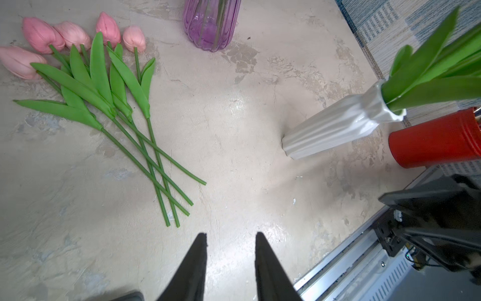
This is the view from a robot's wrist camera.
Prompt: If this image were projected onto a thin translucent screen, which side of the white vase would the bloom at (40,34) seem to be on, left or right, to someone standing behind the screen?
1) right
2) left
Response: 1)

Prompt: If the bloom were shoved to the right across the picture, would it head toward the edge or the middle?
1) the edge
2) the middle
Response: 2)

